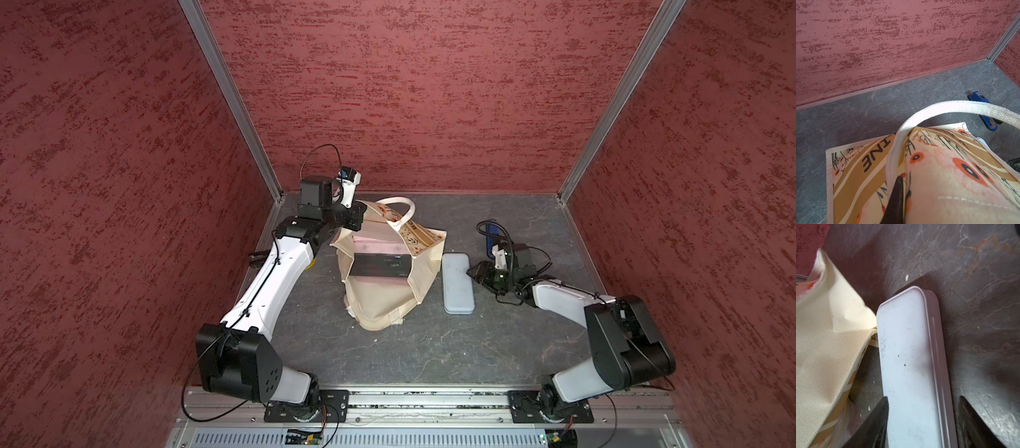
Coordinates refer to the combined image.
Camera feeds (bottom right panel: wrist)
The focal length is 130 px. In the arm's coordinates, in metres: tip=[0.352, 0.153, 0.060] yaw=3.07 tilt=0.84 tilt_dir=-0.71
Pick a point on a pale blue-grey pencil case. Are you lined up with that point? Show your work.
Pale blue-grey pencil case: pixel (910, 350)
Where the gripper would land if it went straight down: (938, 394)
Offset right in the image ≈ -0.030 m
Offset up in the image ≈ 0.035 m
Image right, in the arm's axes = (cos(yaw), sin(yaw)) = (cos(3.07), sin(3.07)) = (-0.997, 0.072)
Image up, in the arm's axes = (-sin(yaw), cos(yaw)) = (-0.072, -0.997)
Move = offset right × image right + offset up × image up = -0.030 × (-0.997, 0.072) + 0.035 × (-0.072, -0.997) = (0.027, -0.037) m
New position = tip + move = (0.352, 0.153) + (0.027, -0.037) = (0.379, 0.116) m
Distance to move = √(0.027² + (-0.037)²) = 0.046 m
Lined up (within 0.02 m)? 0.046 ≥ 0.02, so no
